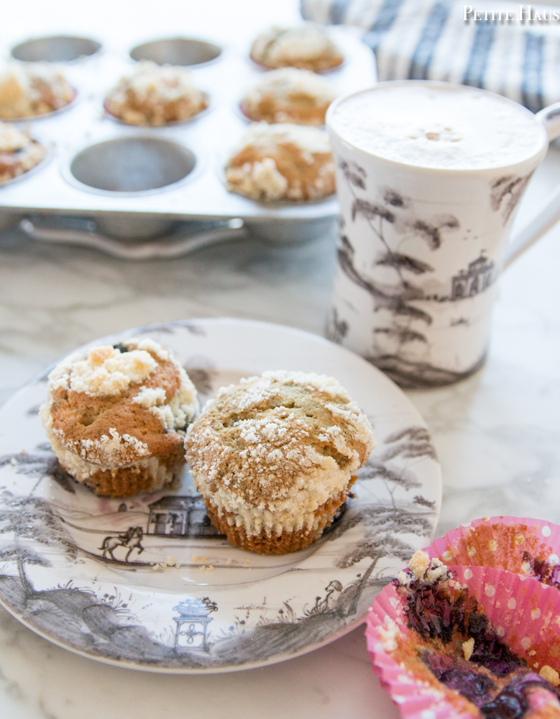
Query: What depth does the camera see the muffin with streusel topping at x=277, y=459 at?
Result: 34.6 cm
Query: Of the baked muffin in pan at x=155, y=96 and the frothy latte at x=438, y=126, is the latter farther from the camera? Reply YES or NO.
Result: NO
Query: distance from camera to the spot at x=157, y=530?
Result: 37.1 cm
Query: Guess how far the empty muffin cup at x=131, y=164 is from the lens.
Result: 55.1 cm
Query: Tell me how far into the scene the spot at x=351, y=607 sits, measured from the camera.
Result: 33.1 cm
Query: Which is further off, the spot at x=20, y=82 or the spot at x=262, y=186?
Result: The spot at x=20, y=82
Query: Work out how far the frothy latte at x=438, y=126 is from the muffin with streusel topping at x=277, y=459.
Result: 15.5 cm
